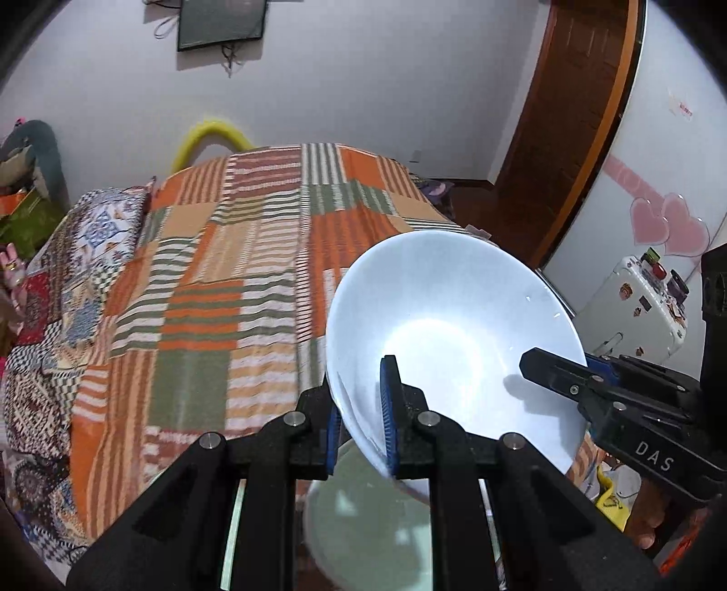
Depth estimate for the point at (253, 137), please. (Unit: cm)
119.7

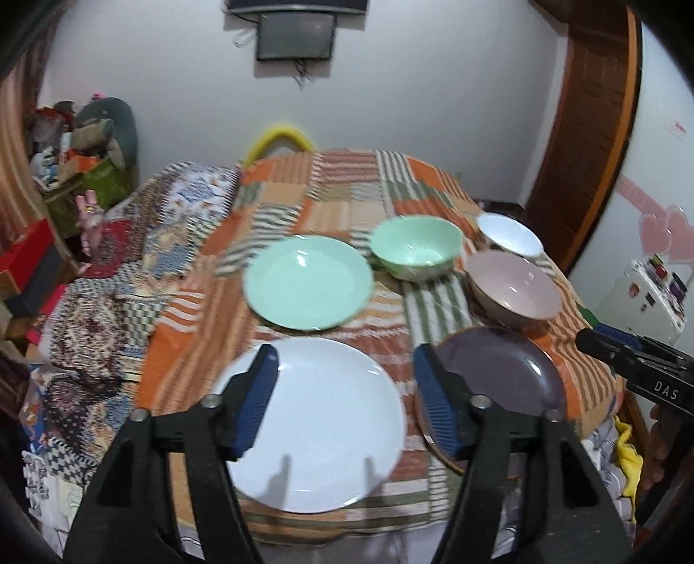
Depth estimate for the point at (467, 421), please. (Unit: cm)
6.7

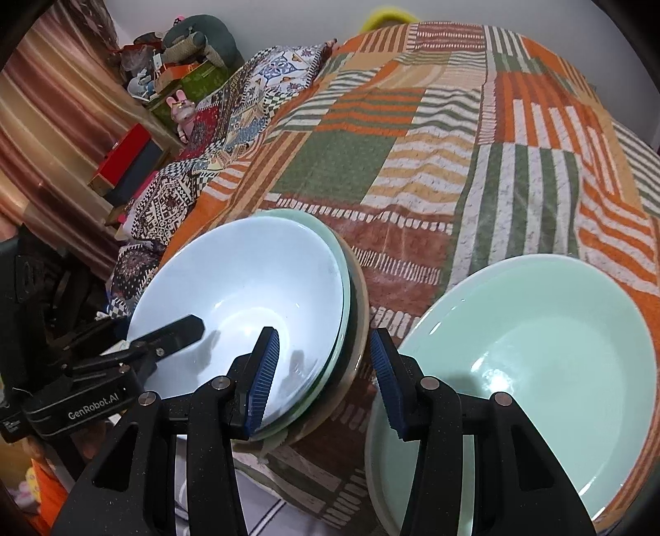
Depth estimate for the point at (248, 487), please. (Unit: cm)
13.8

